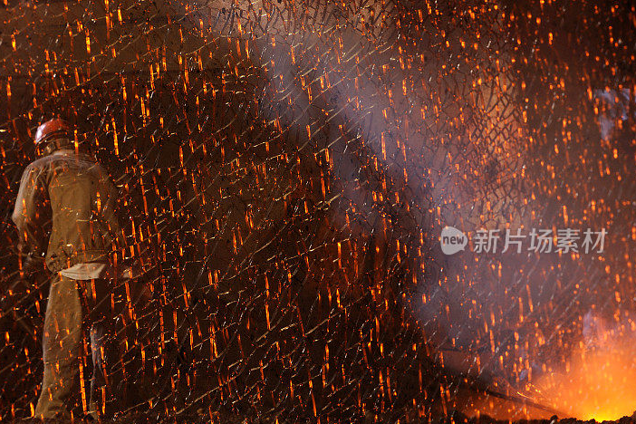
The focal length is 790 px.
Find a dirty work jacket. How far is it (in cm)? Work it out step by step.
Location: (67, 211)
Endpoints: (48, 155), (85, 262)
Size in the image = √((85 - 48)² + (262 - 155)²) = 113 px
True size ≈ 66.1 cm
Distance from the camera = focal length · true size / size in the image = 790 · 66.1 / 113 = 462.1 cm
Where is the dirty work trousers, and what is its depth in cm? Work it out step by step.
Location: (68, 343)
Endpoints: (61, 414), (84, 282)
Size in the image = √((84 - 61)² + (414 - 282)²) = 134 px
True size ≈ 79.9 cm
Distance from the camera = focal length · true size / size in the image = 790 · 79.9 / 134 = 471.1 cm
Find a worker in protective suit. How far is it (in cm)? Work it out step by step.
Location: (72, 263)
Endpoints: (59, 119), (83, 409)
Size in the image = √((83 - 59)² + (409 - 119)²) = 291 px
True size ≈ 171.9 cm
Distance from the camera = focal length · true size / size in the image = 790 · 171.9 / 291 = 466.7 cm
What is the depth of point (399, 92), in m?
5.011
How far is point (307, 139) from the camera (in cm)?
489.0
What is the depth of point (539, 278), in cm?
549.7
